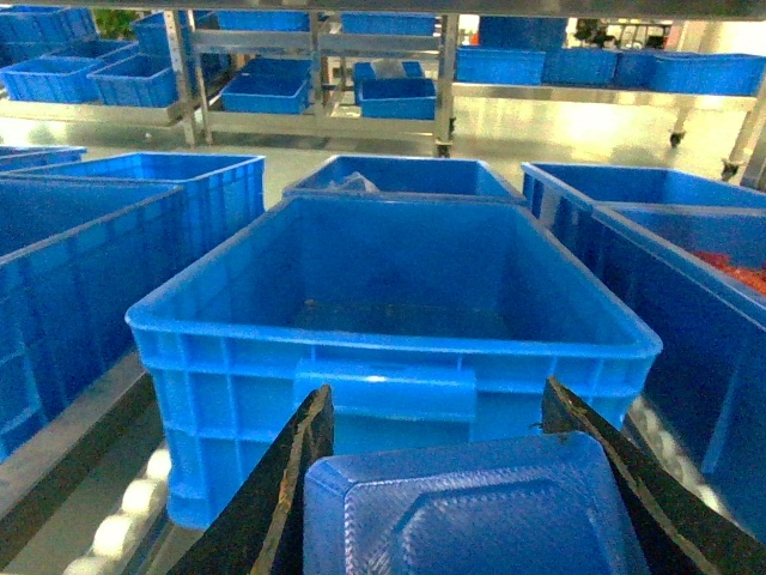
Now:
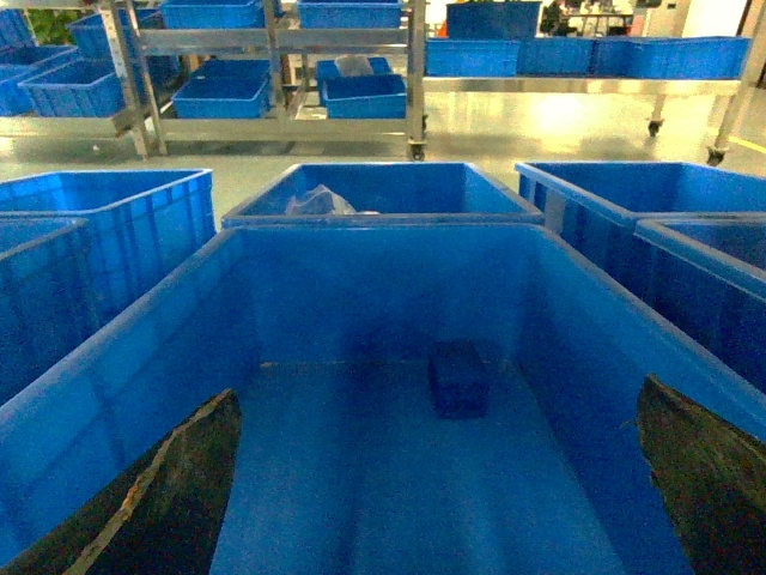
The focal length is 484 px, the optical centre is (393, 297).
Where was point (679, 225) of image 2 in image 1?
[624, 210]
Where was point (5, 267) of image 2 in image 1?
[138, 213]
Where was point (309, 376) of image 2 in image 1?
[340, 311]
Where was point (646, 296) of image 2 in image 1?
[598, 263]
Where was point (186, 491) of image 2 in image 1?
on the gripper
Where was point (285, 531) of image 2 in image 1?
hidden
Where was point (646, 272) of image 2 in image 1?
[599, 245]
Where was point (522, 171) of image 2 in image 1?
[526, 170]
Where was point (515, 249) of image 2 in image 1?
[500, 223]
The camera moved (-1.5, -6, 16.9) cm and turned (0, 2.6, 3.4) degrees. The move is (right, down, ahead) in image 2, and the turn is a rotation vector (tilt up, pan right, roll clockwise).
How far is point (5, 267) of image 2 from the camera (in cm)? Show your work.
In image 1: (138, 213)
Lens distortion: small
With the camera's turn undone = (138, 213) rotated by (0, -2.6, -3.4) degrees = (105, 227)
Parallax in x = 105 - 5 = 100 px
Pixels from centre = 105 - 393 = -288 px
Depth = (focal length × move right - pixels from centre × move ahead) / parallax = (484 × (-1.5) - (-288) × 16.9) / 100 = (-726 - (-4867.2)) / 100 = 4141.2 / 100 = 41.4 cm
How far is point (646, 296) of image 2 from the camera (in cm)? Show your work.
In image 1: (598, 263)
Lens distortion: small
With the camera's turn undone = (598, 263) rotated by (0, -2.6, -3.4) degrees = (570, 252)
Parallax in x = 570 - 646 = -76 px
Pixels from centre = 570 - 393 = 177 px
Depth = (focal length × move right - pixels from centre × move ahead) / parallax = (484 × (-1.5) - 177 × 16.9) / (-76) = (-726 - 2991.3) / (-76) = -3717.3 / (-76) = 48.9 cm
